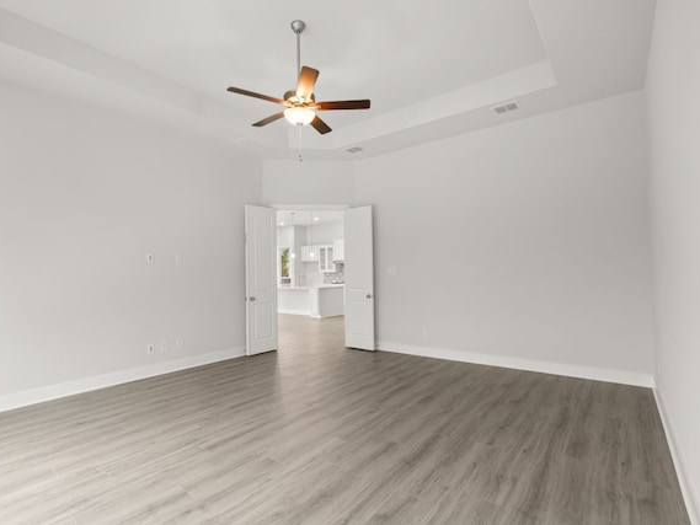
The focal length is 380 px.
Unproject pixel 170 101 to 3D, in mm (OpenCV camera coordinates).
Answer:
(-2125, -1903, 4447)

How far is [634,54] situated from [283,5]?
326 cm

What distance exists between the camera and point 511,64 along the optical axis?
427cm

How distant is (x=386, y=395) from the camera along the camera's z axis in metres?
4.13

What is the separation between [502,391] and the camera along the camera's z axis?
4205 millimetres

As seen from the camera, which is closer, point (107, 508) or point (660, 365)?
point (107, 508)

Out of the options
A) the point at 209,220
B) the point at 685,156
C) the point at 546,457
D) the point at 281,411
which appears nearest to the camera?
the point at 685,156

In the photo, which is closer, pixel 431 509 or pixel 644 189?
pixel 431 509

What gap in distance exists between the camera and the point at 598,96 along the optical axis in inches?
176

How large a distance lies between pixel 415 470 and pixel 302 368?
2.97m

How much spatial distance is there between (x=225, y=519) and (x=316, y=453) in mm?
876

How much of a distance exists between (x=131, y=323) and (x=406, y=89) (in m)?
4.58

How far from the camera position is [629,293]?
4.39 meters

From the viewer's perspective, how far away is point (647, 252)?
4.29 metres

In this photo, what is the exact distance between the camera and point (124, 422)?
3.43m

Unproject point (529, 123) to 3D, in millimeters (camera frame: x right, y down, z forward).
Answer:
(2364, -1832, 5069)

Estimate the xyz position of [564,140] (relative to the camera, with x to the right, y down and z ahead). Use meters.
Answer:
(2.67, -1.52, 4.81)

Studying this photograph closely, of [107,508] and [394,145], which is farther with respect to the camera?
[394,145]

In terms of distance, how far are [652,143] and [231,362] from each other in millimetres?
5690

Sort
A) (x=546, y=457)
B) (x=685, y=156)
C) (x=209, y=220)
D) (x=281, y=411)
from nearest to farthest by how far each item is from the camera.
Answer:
1. (x=685, y=156)
2. (x=546, y=457)
3. (x=281, y=411)
4. (x=209, y=220)

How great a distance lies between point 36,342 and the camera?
395 centimetres

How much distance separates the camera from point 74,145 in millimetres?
4307

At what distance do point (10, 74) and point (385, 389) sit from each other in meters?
5.05
